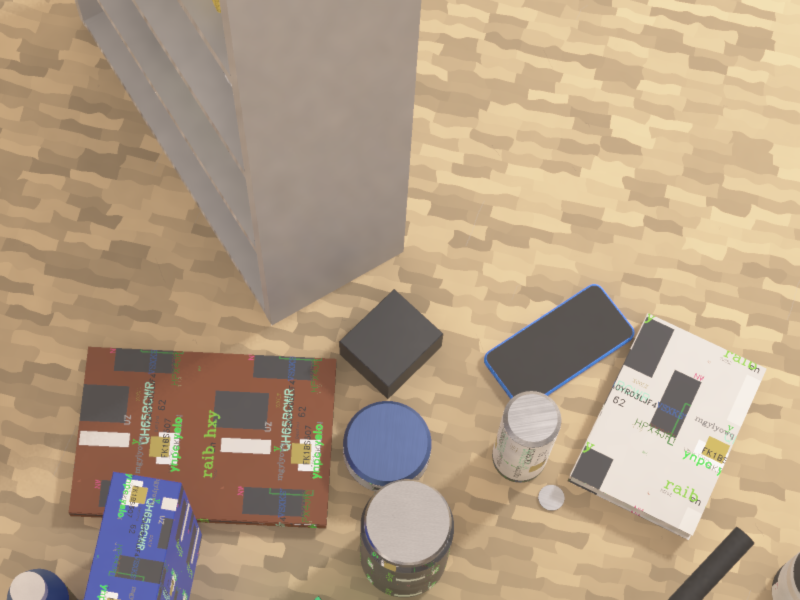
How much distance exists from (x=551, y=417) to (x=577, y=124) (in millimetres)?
392

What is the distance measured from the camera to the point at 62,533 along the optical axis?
156.0cm

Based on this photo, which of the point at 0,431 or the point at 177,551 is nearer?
the point at 177,551

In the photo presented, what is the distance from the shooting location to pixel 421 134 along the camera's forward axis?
1721 millimetres

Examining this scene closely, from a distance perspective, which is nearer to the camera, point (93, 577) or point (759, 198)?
point (93, 577)

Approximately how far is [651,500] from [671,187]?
0.34 meters

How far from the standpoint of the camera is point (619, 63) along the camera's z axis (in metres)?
1.76

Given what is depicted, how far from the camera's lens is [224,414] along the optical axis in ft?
5.23

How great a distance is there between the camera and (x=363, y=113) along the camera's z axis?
1.33 meters

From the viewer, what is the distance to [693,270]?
1674 mm

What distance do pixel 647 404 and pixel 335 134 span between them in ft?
1.51

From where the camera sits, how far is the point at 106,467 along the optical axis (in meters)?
1.57

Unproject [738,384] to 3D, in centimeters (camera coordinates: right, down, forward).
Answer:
(33.3, 8.3, 160.9)

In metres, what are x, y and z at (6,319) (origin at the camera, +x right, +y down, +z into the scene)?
(-0.394, 0.020, 1.636)

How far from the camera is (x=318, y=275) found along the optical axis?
1.59m

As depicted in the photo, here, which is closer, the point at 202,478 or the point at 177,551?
the point at 177,551

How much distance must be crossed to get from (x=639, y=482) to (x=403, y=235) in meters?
0.34
